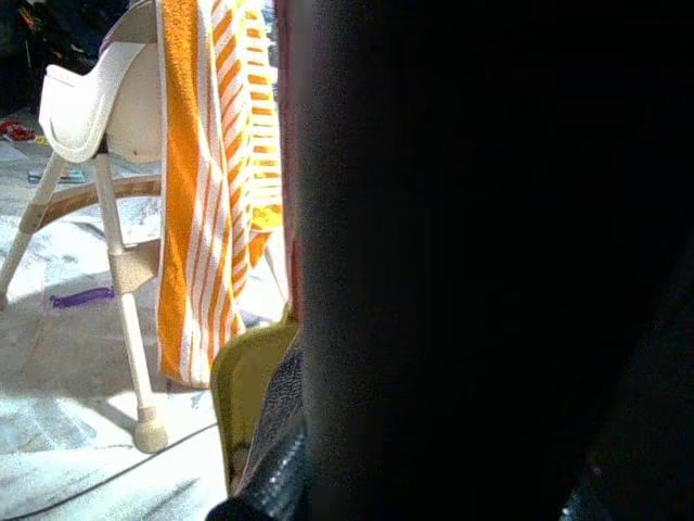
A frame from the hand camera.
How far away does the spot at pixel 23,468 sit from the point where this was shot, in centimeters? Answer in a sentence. The spot at pixel 23,468 lies at roughly 80.2 cm from the camera.
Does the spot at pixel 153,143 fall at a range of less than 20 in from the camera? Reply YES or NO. NO
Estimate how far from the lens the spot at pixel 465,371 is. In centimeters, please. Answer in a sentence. From the lens, the spot at pixel 465,371 is about 6.3 cm away.
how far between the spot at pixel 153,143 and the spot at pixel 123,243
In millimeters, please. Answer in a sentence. As the crow flies, the spot at pixel 153,143 to the spot at pixel 123,243 is 202 mm.
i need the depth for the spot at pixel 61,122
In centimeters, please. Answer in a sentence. Looking through the camera, the spot at pixel 61,122 is about 83.3 cm away.
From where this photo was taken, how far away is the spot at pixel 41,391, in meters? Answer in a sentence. The spot at pixel 41,391 sits 0.946 m from the camera.
